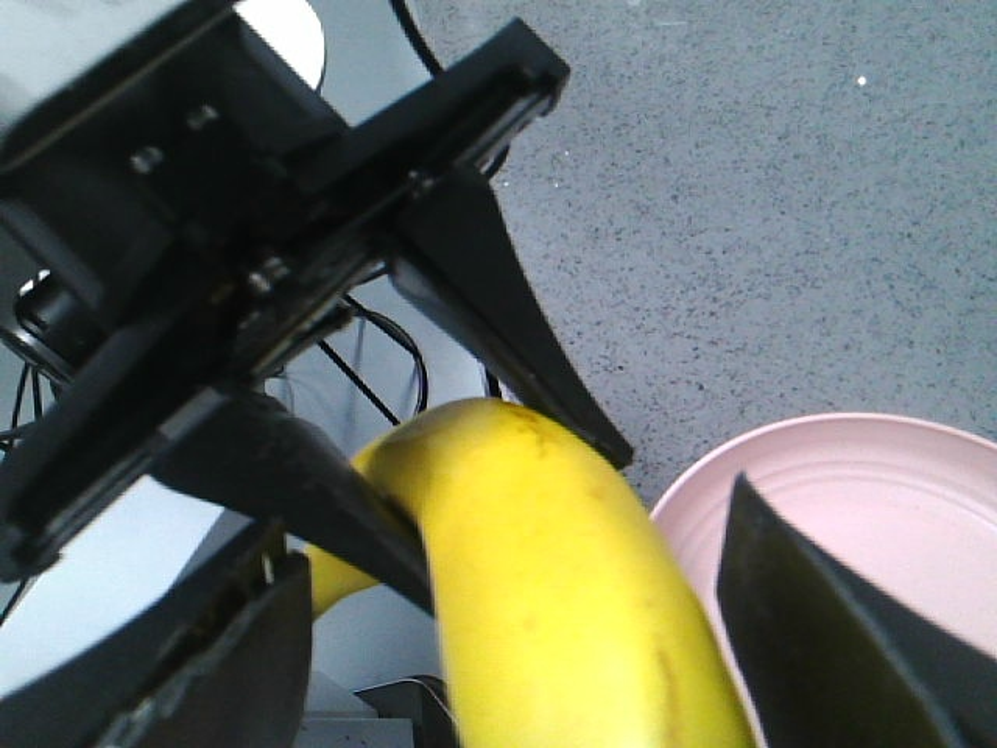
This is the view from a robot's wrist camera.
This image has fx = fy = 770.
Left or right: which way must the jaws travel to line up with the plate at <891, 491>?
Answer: Right
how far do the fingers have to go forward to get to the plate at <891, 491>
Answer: 0.193 metres
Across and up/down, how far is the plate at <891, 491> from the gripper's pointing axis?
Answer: Right 0.166 metres, down 0.099 metres
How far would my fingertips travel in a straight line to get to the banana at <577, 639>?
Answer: 0.022 metres
